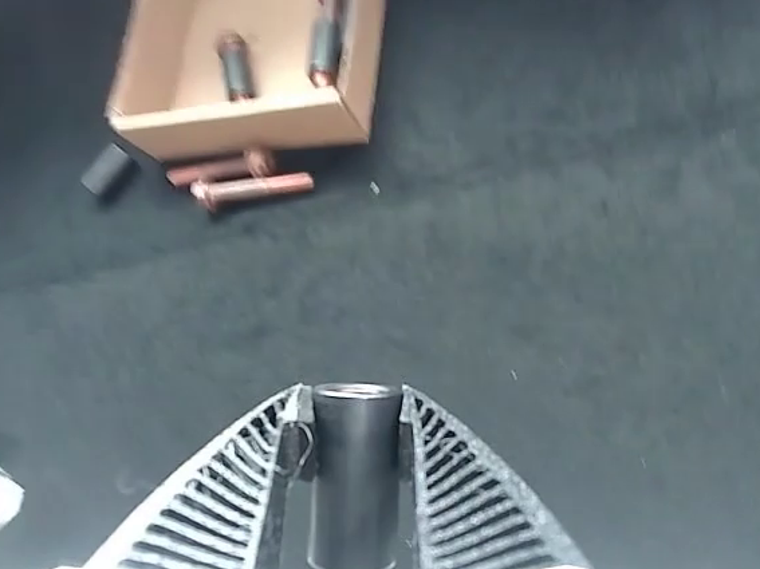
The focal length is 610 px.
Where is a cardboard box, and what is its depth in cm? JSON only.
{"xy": [158, 119], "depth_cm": 35.9}
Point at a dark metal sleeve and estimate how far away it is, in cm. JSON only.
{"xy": [355, 492], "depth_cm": 12.5}
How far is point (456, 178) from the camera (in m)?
0.331
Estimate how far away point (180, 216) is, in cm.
39.8
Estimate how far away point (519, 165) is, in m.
0.319
